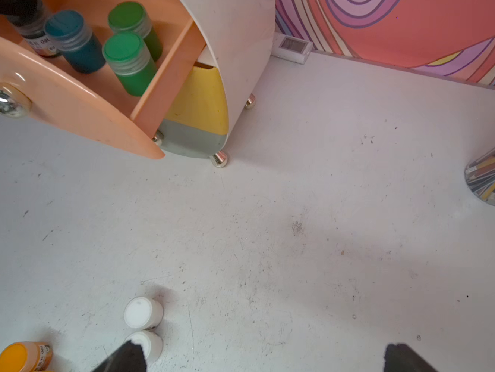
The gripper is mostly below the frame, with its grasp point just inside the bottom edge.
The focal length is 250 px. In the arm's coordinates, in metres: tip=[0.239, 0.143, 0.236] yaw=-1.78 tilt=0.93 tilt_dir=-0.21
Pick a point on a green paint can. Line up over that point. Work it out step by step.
Green paint can: pixel (125, 52)
Spot straight below the gripper: (267, 354)
Gap right in the image ~ -0.121 m
Gap up in the image ~ 0.206 m
Image right, in the arm's axes = (cos(yaw), sin(yaw)) = (cos(-1.78), sin(-1.78)) = (-0.208, -0.978)
Image up, in the arm's axes = (-sin(yaw), cos(yaw)) = (0.978, -0.208)
Move = gap right * image right + gap up * image up = -0.121 * (-0.208, -0.978) + 0.206 * (0.978, -0.208) = (0.227, 0.075) m
New position = tip + move = (0.239, 0.143) + (0.227, 0.075) = (0.466, 0.218) m
Length of the move = sqrt(0.227**2 + 0.075**2) = 0.239 m
Already lined up (within 0.02 m)? 0.239 >= 0.02, so no
